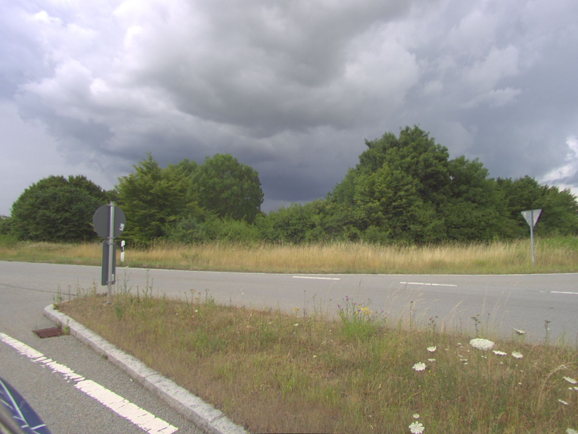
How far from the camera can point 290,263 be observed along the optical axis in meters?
15.6

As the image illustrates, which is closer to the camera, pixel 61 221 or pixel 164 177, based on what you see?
pixel 164 177

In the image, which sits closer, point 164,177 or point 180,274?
point 180,274

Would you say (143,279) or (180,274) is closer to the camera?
(143,279)

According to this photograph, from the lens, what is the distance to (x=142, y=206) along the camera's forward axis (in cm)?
2408

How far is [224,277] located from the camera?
11461 millimetres

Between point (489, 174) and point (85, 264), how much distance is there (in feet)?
92.0

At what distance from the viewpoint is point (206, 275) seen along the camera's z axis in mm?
11638

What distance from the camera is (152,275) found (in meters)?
11.8

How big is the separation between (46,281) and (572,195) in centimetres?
4016

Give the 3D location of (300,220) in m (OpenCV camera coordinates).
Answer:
(0.83, 0.22, 26.34)

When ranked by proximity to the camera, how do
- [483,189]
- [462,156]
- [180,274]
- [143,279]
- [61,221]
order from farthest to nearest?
[61,221] → [462,156] → [483,189] → [180,274] → [143,279]

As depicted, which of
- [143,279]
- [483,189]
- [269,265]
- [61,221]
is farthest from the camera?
[61,221]

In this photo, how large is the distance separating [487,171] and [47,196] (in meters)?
41.0

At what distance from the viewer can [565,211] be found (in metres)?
31.8

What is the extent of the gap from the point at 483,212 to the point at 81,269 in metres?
26.0

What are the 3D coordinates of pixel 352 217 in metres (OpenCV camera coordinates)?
(4.48, 0.05, 25.34)

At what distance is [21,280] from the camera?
1039 centimetres

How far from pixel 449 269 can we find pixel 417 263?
1.27 metres

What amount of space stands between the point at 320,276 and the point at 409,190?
58.1 feet

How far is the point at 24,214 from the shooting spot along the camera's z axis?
35414mm

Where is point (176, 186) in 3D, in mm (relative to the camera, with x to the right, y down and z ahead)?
(-7834, -2046, 25324)

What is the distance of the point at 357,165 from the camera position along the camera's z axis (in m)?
32.5
